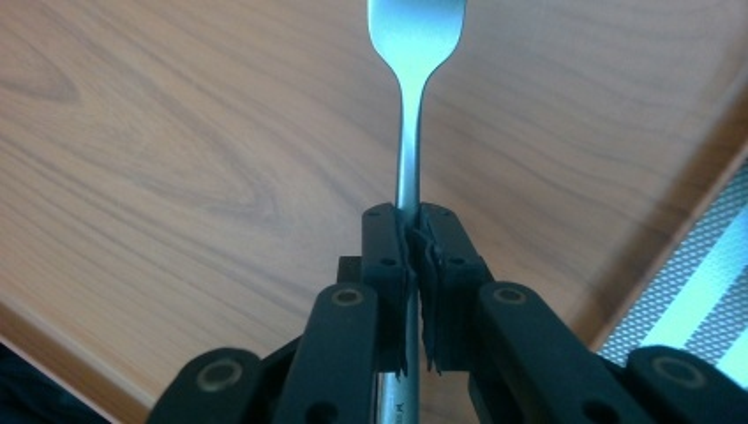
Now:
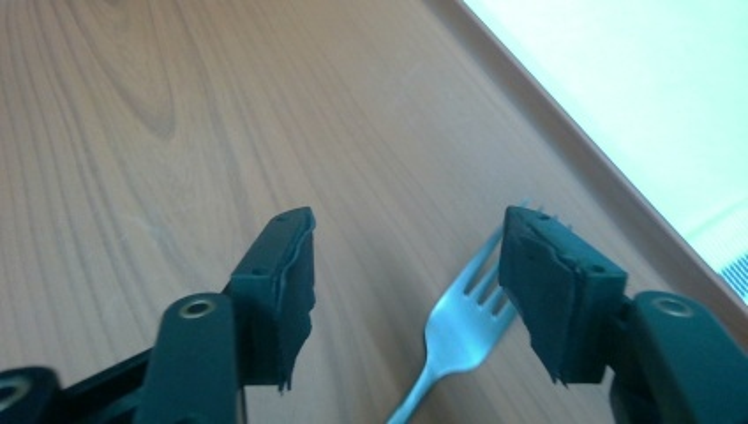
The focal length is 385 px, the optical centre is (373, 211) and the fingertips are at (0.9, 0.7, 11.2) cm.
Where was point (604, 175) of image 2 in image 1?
out of view
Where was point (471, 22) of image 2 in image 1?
out of view
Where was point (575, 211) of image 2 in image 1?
out of view
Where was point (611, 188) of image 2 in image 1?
out of view
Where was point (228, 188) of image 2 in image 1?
[158, 106]
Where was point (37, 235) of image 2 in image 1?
[65, 241]
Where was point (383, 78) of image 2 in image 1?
out of view
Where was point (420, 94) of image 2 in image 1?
out of view
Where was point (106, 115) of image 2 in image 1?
[15, 115]
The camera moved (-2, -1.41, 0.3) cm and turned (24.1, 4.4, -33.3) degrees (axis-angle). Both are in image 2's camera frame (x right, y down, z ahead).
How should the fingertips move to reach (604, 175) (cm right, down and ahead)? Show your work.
Match in image 1: out of view, so can't triangulate
Depth by eye ≈ 14.7 cm
Right of the camera = (x - centre x) * depth / focal length = (604 - 373) * 14.7 / 385 = 8.8 cm
Down from the camera = (y - centre y) * depth / focal length = (175 - 211) * 14.7 / 385 = -1.4 cm
Offset = (right, down, depth) - fingertips = (8.8, -1.4, 14.7) - (0.9, 0.7, 11.2) = (7.9, -2.1, 3.5) cm
Between the fingers? no
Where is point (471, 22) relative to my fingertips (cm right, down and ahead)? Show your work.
Match in image 1: out of view, so can't triangulate
Depth by eye ≈ 18.1 cm
Right of the camera = (x - centre x) * depth / focal length = (471 - 373) * 18.1 / 385 = 4.6 cm
Down from the camera = (y - centre y) * depth / focal length = (22 - 211) * 18.1 / 385 = -8.9 cm
Offset = (right, down, depth) - fingertips = (4.6, -8.9, 18.1) - (0.9, 0.7, 11.2) = (3.7, -9.6, 6.9) cm
Between the fingers? no
